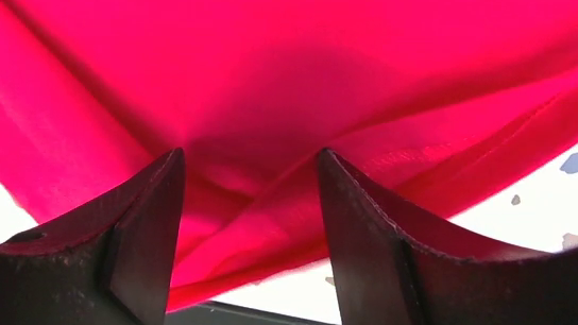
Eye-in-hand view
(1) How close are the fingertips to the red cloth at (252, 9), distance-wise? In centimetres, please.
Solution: Distance is 5.4 centimetres.
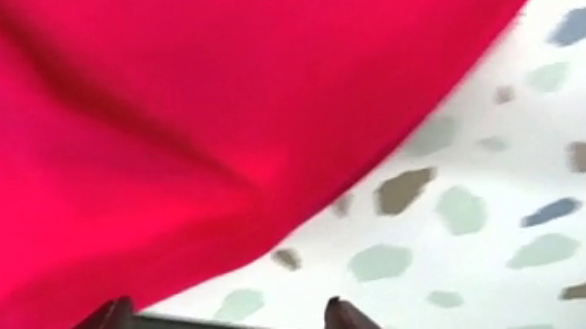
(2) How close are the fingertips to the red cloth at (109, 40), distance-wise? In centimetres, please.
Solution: Distance is 8.6 centimetres.
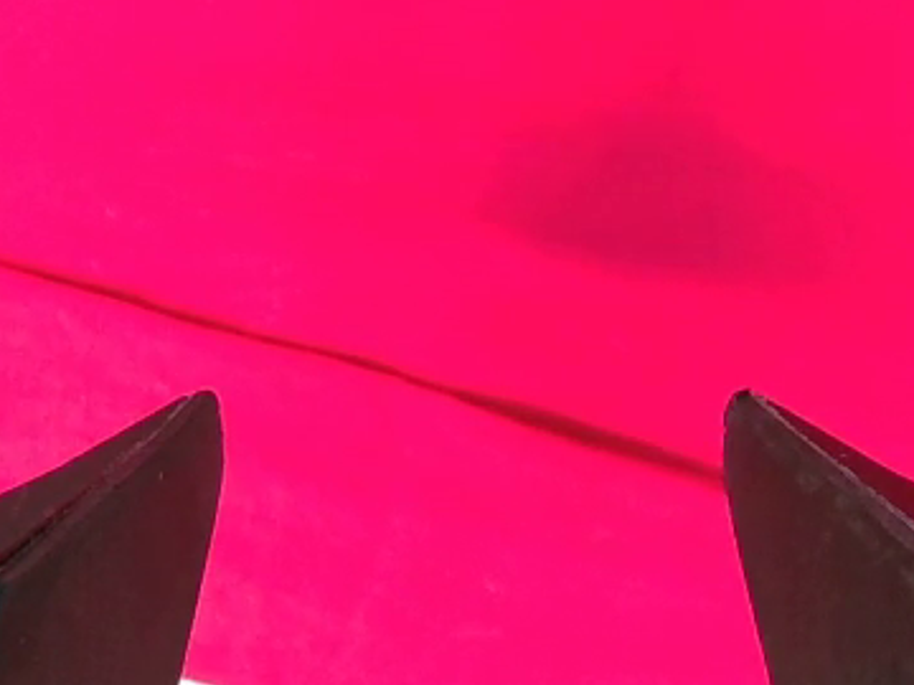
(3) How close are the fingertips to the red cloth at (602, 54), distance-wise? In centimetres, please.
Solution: Distance is 7.1 centimetres.
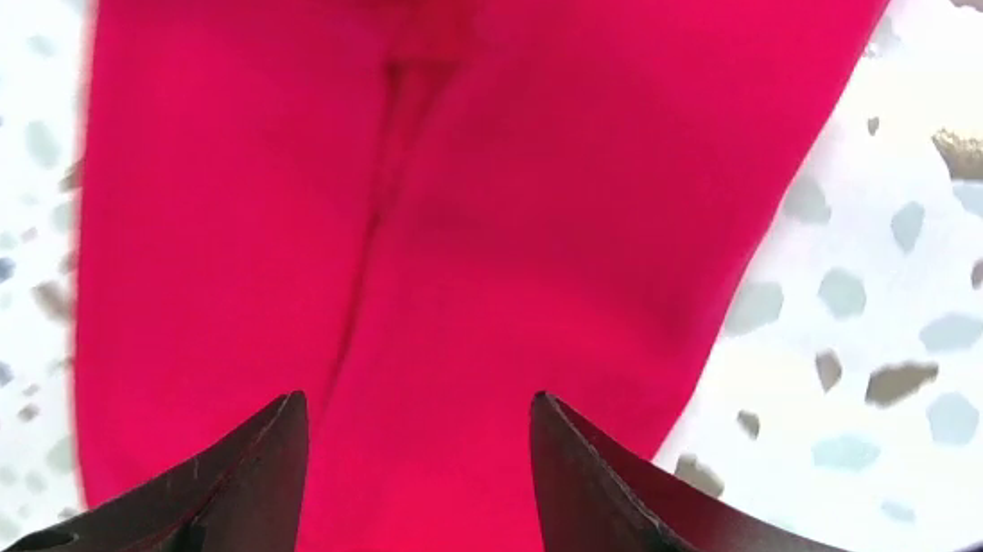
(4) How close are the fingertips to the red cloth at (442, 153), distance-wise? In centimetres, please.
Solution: Distance is 9.9 centimetres.
